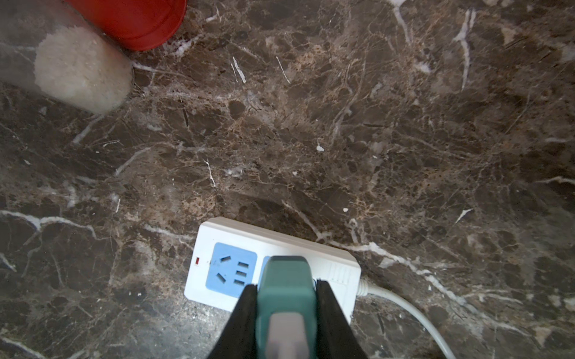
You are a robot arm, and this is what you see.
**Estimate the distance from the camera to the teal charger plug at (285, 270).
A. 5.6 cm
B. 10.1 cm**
B

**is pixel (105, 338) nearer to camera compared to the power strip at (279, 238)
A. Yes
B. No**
B

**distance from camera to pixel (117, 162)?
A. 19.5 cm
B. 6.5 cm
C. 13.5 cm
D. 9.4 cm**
A

